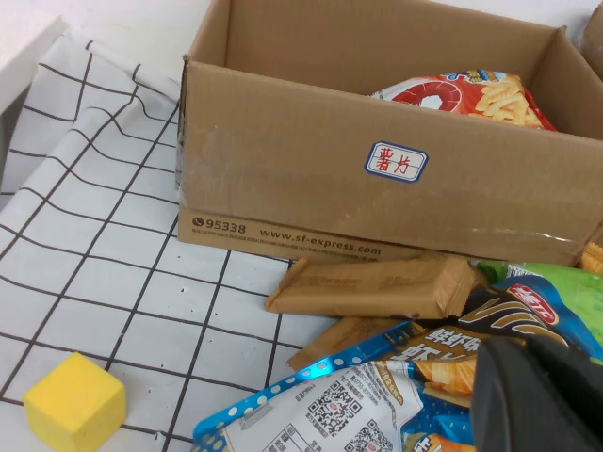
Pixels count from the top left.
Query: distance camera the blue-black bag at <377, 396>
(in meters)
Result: 0.276 meters
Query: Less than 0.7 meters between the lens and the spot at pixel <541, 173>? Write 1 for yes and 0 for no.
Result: 1
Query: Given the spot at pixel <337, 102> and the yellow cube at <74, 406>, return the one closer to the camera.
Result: The yellow cube at <74, 406>
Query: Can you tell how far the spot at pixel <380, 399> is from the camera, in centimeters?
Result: 27.6 centimeters
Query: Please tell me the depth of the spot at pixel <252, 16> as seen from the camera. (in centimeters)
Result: 52.3 centimeters
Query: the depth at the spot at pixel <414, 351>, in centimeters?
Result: 29.4 centimeters
